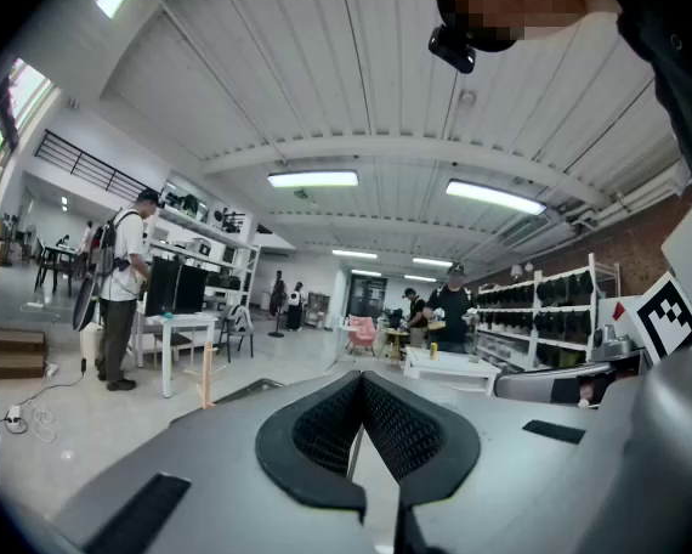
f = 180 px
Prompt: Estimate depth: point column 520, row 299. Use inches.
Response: roughly 87.5 in

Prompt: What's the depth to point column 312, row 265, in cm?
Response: roughly 574.4 cm

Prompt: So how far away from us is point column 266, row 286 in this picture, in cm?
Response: roughly 601.9 cm

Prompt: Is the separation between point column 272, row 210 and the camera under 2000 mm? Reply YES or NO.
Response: NO

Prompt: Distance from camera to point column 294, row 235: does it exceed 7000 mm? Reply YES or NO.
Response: NO

